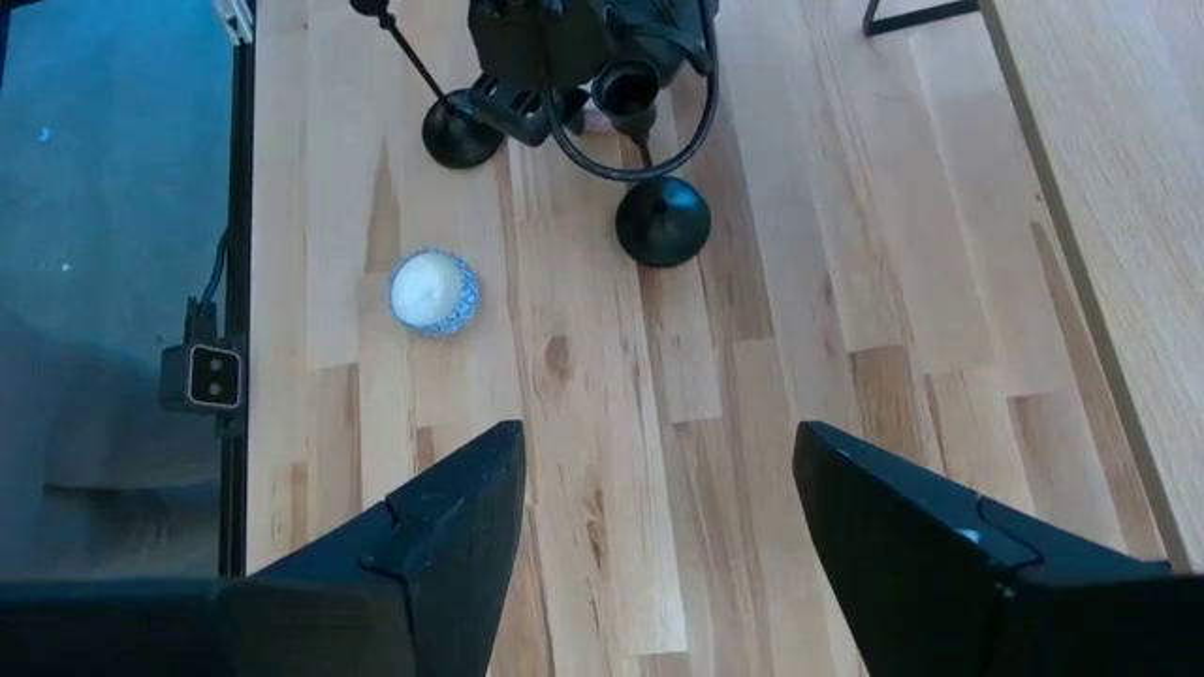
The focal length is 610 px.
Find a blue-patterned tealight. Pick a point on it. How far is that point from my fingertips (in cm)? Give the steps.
Where the fingertips would meet: pixel (673, 445), depth ~ 10.9 cm
Blue-patterned tealight: pixel (433, 281), depth ~ 43.8 cm
Forward = object depth - fingertip depth = 43.8 - 10.9 = 32.9 cm
Right of the fingertips ~ -14.0 cm
Down from the fingertips ~ -6.2 cm
Total distance = sqrt(forward**2 + right**2 + down**2) = sqrt(32.9**2 + (-14.0)**2 + (-6.2)**2) = 36.3 cm
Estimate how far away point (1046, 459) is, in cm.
38.0
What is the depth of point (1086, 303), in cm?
26.1
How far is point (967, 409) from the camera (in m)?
0.393
